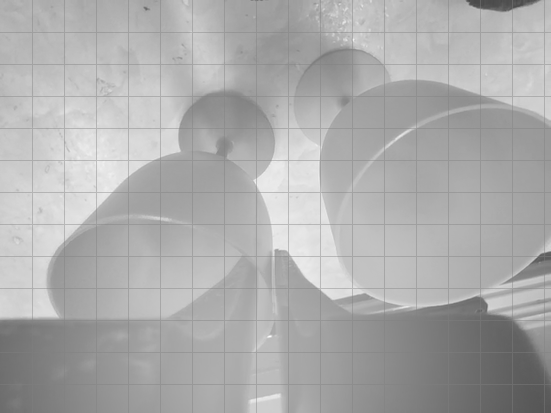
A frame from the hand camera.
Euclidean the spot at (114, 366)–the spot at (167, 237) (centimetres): 15.3
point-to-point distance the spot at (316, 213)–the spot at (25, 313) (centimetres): 32.2
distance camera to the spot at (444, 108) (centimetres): 9.8
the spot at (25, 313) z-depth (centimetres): 35.2
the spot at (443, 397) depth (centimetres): 3.0
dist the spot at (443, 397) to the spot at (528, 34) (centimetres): 30.6
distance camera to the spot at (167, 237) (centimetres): 18.3
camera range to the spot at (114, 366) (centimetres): 3.5
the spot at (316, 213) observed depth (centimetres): 31.1
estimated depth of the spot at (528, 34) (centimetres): 24.2
